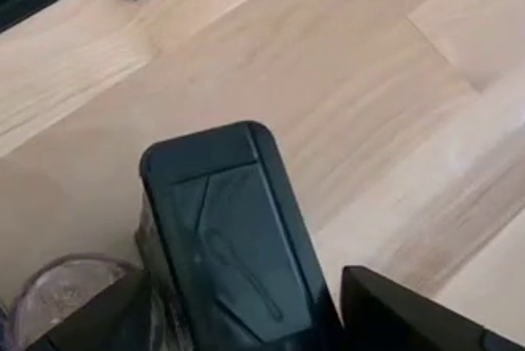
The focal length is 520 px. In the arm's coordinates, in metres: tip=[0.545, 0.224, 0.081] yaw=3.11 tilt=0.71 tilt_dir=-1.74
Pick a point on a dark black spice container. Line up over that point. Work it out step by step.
Dark black spice container: at (256, 335)
Where the gripper would land: (241, 289)
Gap right in the picture ≈ 0.001 m
Gap up in the picture ≈ -0.010 m
Picture right, in the arm's axes = (cos(yaw), sin(yaw)) = (cos(3.11), sin(3.11)) = (-1.000, 0.032)
Picture up, in the arm's axes = (-sin(yaw), cos(yaw)) = (-0.032, -1.000)
Move = gap right × picture right + gap up × picture up = 0.001 × (-1.000, 0.032) + (-0.010) × (-0.032, -1.000) = (-0.001, 0.010) m
Target = tip + move = (0.545, 0.224) + (-0.001, 0.010) = (0.544, 0.234) m
Length of the move = √((-0.001)² + 0.010²) = 0.010 m
Lined up before the move (within 0.02 m)? 0.010 < 0.02, so yes
